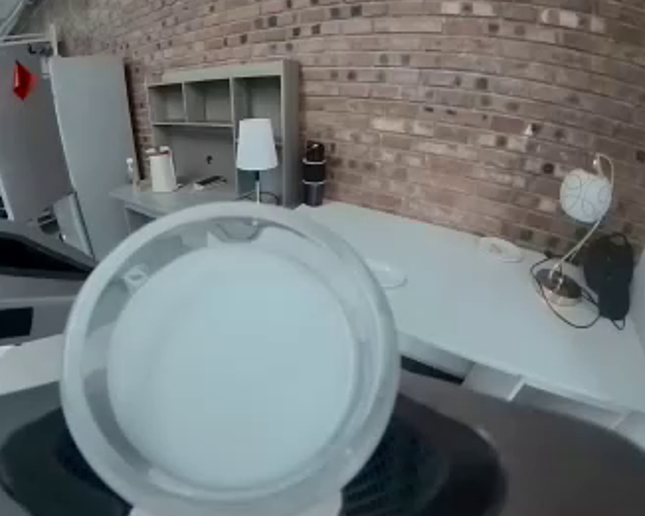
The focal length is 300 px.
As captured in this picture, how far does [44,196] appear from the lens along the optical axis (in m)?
1.11

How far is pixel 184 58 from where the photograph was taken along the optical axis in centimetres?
123.0

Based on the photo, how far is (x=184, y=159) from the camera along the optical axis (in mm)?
1514

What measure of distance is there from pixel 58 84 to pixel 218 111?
956 mm

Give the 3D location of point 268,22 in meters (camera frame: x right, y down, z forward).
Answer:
(-0.178, -0.965, 1.000)

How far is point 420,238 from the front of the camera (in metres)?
1.05

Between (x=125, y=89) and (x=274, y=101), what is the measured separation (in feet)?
3.68

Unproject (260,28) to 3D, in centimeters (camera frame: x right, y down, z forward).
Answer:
(-21.7, -95.9, 102.3)

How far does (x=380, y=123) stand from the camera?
1052mm

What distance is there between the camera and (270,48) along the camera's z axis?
41.61 inches

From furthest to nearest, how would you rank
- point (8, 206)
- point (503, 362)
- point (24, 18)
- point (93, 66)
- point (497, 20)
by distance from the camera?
point (24, 18) > point (93, 66) > point (8, 206) > point (497, 20) > point (503, 362)

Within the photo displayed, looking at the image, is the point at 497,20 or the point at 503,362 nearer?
the point at 503,362

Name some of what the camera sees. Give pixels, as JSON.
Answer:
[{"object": "white cup", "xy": [232, 360]}]

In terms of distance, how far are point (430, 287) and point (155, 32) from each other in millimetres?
1833

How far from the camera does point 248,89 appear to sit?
115.5 cm

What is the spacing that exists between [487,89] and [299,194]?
2.688ft

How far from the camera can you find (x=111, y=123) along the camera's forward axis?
1.42m

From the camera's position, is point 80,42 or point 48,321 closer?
point 48,321
